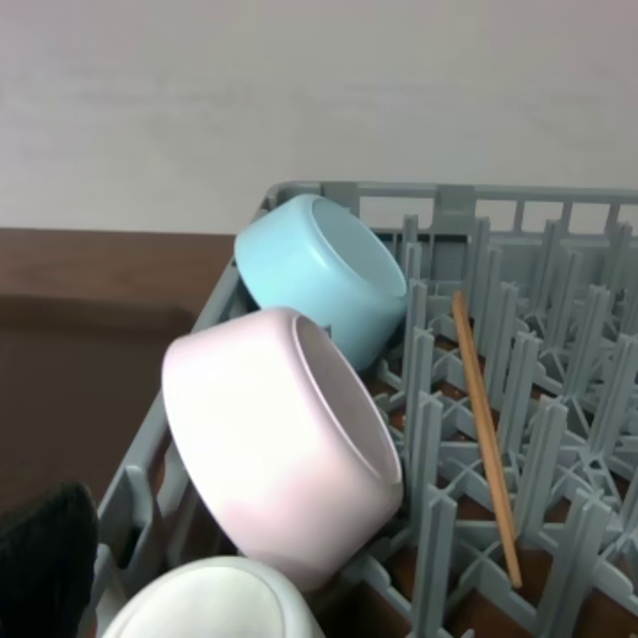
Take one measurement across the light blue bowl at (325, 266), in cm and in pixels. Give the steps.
True span ≈ 10.9 cm
Edge pixels: (251, 223), (402, 321)
Span in pixels = √((402 − 251)² + (321 − 223)²) = 180 px
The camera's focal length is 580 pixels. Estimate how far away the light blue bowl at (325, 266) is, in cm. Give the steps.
Depth = focal length × true span / span in pixels = 580 × 10.9 / 180 = 35.1 cm
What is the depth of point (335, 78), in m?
0.548
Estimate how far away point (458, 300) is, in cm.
45.9
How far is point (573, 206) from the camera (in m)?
0.476
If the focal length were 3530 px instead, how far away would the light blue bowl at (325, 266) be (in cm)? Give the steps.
Depth = focal length × true span / span in pixels = 3530 × 10.9 / 180 = 213.8 cm
